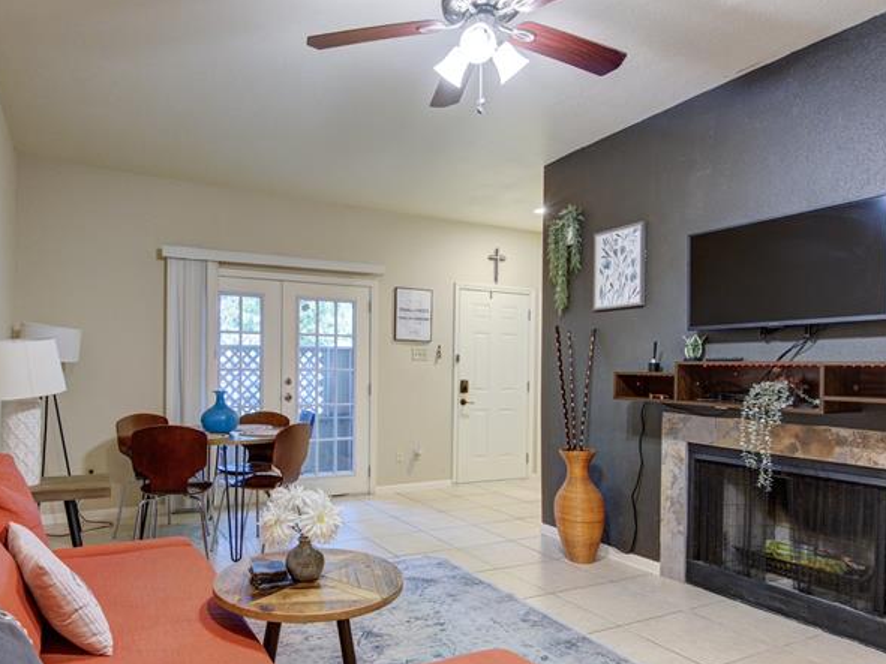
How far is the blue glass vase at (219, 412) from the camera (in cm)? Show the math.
Edges: (220, 388), (220, 435)
Actual span ≈ 32.4 cm
Span in pixels = 435 - 388 = 47 px
Focal length ≈ 630 px
Distance = focal length × actual span / span in pixels = 630 × 32.4 / 47 = 434.3 cm
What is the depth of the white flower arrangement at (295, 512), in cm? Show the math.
Edges: (260, 516), (341, 516)
Actual span ≈ 26.5 cm
Span in pixels = 341 - 260 = 81 px
Distance = focal length × actual span / span in pixels = 630 × 26.5 / 81 = 206.1 cm
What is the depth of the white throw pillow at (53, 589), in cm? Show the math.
Edges: (7, 525), (110, 655)
Actual span ≈ 44.3 cm
Span in pixels = √((110 - 7)² + (655 - 525)²) = 166 px
Distance = focal length × actual span / span in pixels = 630 × 44.3 / 166 = 168.1 cm
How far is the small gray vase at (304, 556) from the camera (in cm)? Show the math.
Edges: (304, 535), (304, 584)
Actual span ≈ 16.4 cm
Span in pixels = 584 - 535 = 49 px
Distance = focal length × actual span / span in pixels = 630 × 16.4 / 49 = 210.9 cm
